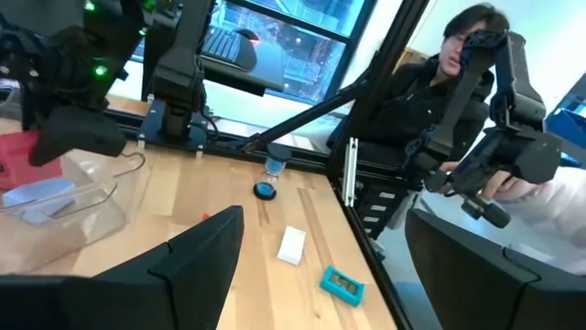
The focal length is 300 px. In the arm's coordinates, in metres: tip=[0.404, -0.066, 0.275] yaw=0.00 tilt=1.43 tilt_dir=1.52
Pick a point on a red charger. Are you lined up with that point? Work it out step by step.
Red charger: pixel (19, 174)
Spot straight below the gripper: below the image
Gap right in the image ~ -0.274 m
Gap up in the image ~ 0.204 m
Image right, in the arm's axes = (cos(yaw), sin(yaw)) = (cos(0.00), sin(0.00)) = (1.000, 0.000)
Image up, in the arm's axes = (-sin(yaw), cos(yaw)) = (0.000, 1.000)
Move = gap right * image right + gap up * image up = -0.274 * (1.000, 0.000) + 0.204 * (0.000, 1.000) = (-0.274, 0.204) m
Target = tip + move = (0.404, -0.066) + (-0.274, 0.204) = (0.130, 0.138) m
Distance to move = sqrt((-0.274)**2 + 0.204**2) = 0.342 m
Lined up (within 0.02 m)? 0.342 >= 0.02, so no
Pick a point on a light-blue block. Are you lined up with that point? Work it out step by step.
Light-blue block: pixel (41, 189)
Spot straight below the gripper: below the image
Gap right in the image ~ -0.269 m
Gap up in the image ~ 0.228 m
Image right, in the arm's axes = (cos(yaw), sin(yaw)) = (cos(0.00), sin(0.00)) = (1.000, 0.000)
Image up, in the arm's axes = (-sin(yaw), cos(yaw)) = (0.000, 1.000)
Move = gap right * image right + gap up * image up = -0.269 * (1.000, 0.000) + 0.228 * (0.000, 1.000) = (-0.269, 0.228) m
Target = tip + move = (0.404, -0.066) + (-0.269, 0.228) = (0.135, 0.162) m
Distance to move = sqrt((-0.269)**2 + 0.228**2) = 0.353 m
Lined up (within 0.02 m)? 0.353 >= 0.02, so no
